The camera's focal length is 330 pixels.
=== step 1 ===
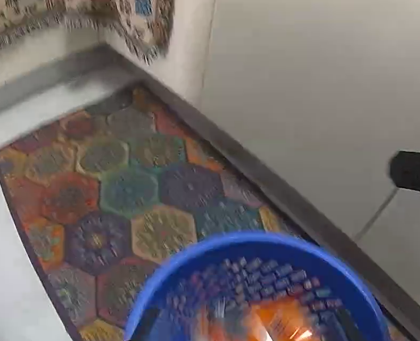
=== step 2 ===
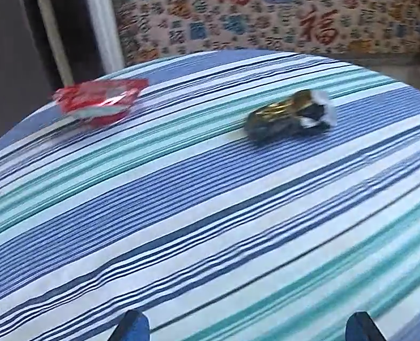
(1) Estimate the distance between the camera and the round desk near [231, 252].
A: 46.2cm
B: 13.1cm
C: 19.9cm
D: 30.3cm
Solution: C
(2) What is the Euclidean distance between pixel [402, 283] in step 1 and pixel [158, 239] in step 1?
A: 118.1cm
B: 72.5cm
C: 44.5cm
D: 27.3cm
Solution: C
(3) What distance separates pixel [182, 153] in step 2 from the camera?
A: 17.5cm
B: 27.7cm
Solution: B
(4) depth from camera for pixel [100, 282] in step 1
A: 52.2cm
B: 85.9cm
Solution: A
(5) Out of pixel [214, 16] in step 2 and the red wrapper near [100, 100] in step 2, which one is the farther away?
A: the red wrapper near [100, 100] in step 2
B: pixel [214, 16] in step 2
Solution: B
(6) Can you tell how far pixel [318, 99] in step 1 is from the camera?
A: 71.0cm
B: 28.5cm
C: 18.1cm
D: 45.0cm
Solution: D
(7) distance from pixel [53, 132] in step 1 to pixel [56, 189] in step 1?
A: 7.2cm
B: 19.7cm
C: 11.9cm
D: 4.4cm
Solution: B
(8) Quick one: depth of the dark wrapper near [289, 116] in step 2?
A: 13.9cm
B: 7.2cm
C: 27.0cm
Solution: C
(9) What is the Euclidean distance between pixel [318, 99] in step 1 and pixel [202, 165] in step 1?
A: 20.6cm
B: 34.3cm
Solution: B
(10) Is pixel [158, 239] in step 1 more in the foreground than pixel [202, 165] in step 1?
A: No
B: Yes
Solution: B
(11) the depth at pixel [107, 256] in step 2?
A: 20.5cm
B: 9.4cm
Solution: A
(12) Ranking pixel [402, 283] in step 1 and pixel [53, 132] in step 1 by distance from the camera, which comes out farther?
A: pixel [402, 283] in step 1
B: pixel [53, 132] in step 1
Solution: B
